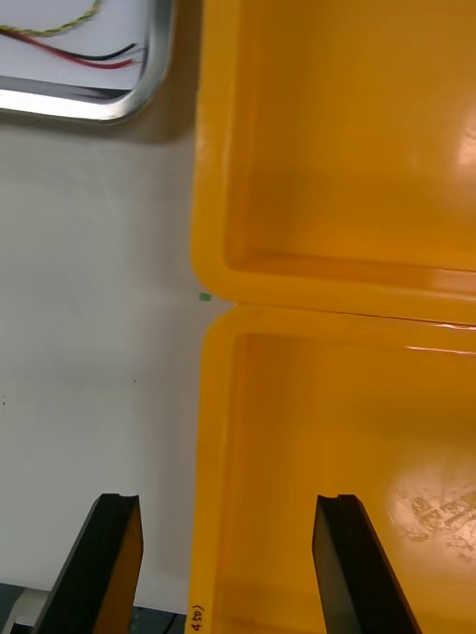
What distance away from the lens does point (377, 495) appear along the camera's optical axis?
281mm

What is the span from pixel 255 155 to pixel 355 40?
0.081 metres

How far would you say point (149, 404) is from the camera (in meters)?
0.284

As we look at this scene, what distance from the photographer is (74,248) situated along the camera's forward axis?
261mm

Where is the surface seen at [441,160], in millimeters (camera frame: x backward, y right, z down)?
(-225, 123, -90)

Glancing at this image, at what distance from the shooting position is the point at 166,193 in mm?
250

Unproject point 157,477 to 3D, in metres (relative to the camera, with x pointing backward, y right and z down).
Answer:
(-0.300, -0.056, 0.124)

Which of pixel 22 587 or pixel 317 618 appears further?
pixel 22 587

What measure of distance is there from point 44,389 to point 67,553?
155 mm

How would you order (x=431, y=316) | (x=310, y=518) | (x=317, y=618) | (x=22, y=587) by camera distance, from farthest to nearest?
1. (x=22, y=587)
2. (x=317, y=618)
3. (x=310, y=518)
4. (x=431, y=316)

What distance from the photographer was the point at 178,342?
27.1cm

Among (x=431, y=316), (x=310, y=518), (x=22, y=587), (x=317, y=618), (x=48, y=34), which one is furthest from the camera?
(x=22, y=587)

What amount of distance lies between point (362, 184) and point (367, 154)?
0.057 feet

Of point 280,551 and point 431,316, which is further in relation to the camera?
point 280,551

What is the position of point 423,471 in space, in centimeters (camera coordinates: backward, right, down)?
(-27.2, 13.6, 10.8)

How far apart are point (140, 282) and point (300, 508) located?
0.203 metres

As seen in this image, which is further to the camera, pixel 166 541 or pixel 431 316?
pixel 166 541

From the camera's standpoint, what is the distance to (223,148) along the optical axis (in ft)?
0.580

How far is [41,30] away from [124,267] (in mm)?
149

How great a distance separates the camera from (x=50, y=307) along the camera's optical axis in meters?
0.274

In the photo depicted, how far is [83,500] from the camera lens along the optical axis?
31.3cm

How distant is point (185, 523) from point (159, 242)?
0.219m

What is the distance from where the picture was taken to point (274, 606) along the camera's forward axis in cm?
31.6
